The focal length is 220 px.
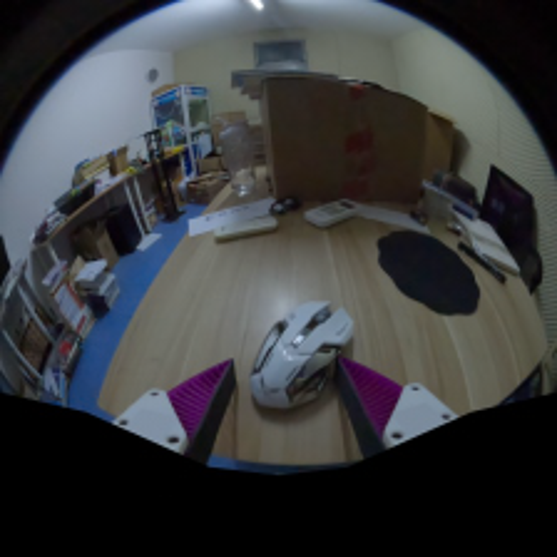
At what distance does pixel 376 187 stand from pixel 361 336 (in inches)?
16.45

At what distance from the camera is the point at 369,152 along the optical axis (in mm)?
411

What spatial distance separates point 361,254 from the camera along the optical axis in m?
0.328

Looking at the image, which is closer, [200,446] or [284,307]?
[200,446]

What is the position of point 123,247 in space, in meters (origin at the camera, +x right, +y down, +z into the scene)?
(-1.549, -0.303, 1.737)

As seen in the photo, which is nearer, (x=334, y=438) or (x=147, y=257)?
(x=334, y=438)

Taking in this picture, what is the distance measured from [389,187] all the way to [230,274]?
1.480ft

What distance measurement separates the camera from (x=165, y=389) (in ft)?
0.590

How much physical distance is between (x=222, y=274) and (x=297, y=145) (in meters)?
0.318

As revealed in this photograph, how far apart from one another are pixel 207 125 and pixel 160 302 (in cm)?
370.3

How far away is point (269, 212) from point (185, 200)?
2.601m

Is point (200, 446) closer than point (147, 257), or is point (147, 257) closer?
point (200, 446)

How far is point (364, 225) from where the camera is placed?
40.1 centimetres

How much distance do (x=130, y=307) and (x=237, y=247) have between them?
1309 millimetres

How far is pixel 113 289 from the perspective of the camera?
1250mm

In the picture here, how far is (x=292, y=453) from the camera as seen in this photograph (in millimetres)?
133

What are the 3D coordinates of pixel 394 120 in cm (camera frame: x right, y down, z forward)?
(27.0, -36.8, 34.8)

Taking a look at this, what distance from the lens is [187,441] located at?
6.5cm

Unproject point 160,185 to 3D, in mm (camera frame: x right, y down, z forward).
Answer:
(-1354, -1058, 2052)

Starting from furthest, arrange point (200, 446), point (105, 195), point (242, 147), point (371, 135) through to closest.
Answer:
1. point (105, 195)
2. point (242, 147)
3. point (371, 135)
4. point (200, 446)

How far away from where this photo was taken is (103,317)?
115.6 centimetres

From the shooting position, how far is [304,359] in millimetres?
157

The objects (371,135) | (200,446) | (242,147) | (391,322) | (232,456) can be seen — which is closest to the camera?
(200,446)
